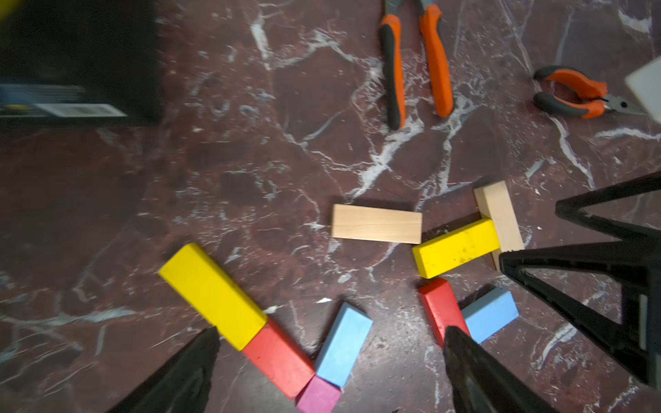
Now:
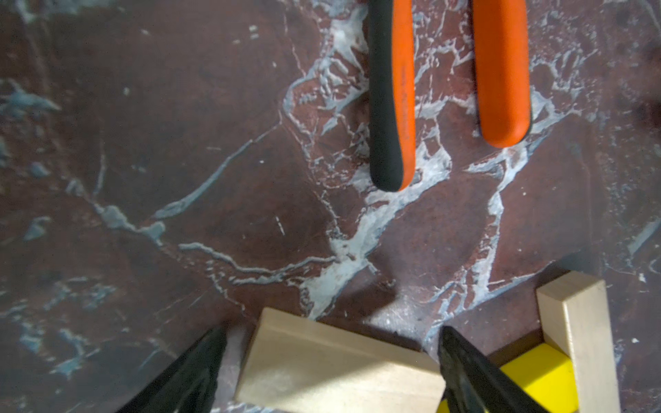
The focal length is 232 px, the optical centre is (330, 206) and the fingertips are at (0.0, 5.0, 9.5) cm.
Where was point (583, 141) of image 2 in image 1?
[490, 118]
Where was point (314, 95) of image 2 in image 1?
[363, 95]
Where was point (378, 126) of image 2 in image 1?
[390, 104]
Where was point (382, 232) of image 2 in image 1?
[393, 153]
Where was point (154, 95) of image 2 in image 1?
[305, 94]
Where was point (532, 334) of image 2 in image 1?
[474, 214]
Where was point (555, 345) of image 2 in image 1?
[485, 216]
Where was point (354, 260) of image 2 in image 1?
[381, 165]
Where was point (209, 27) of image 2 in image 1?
[325, 70]
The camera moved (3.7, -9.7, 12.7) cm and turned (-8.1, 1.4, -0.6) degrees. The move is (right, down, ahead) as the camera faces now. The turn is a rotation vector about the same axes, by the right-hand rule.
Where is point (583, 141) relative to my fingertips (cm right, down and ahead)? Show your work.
Same point in image 1: (490, 118)
Lens distortion: small
With the camera's turn undone = (490, 118) rotated by (8.1, -1.4, 0.6) degrees = (493, 82)
Shift in x = 493 - 583 = -90 px
Pixels from centre = 493 - 330 = 163 px
Depth = (focal length * move right - pixels from centre * move ahead) / shift = (232 * 3.7 - 163 * 12.7) / (-90) = (858.4 - 2070.1) / (-90) = -1211.7 / (-90) = 13.5 cm
Right of the camera ~ 14.8 cm
Down from the camera ~ -3.5 cm
From the fingertips = (right, down, depth) - fingertips = (14.8, -3.5, 13.5) - (0.0, 5.0, 9.5) = (14.8, -8.5, 4.0) cm
Is that point where the fingertips would close? no
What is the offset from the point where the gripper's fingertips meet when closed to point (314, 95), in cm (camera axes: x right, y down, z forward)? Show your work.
Same point in image 1: (363, 95)
Lens distortion: small
With the camera's turn undone = (363, 95) rotated by (8.1, -1.4, 0.6) degrees = (361, 52)
Shift in x = 361 - 314 = 47 px
Pixels from centre = 361 - 330 = 31 px
Depth = (focal length * move right - pixels from centre * move ahead) / shift = (232 * 3.7 - 31 * 12.7) / 47 = (858.4 - 393.7) / 47 = 464.7 / 47 = 9.9 cm
Right of the camera ~ -0.7 cm
Down from the camera ~ -4.4 cm
From the fingertips = (right, down, depth) - fingertips = (-0.7, -4.4, 9.9) - (0.0, 5.0, 9.5) = (-0.7, -9.4, 0.4) cm
Is that point where the fingertips would close? no
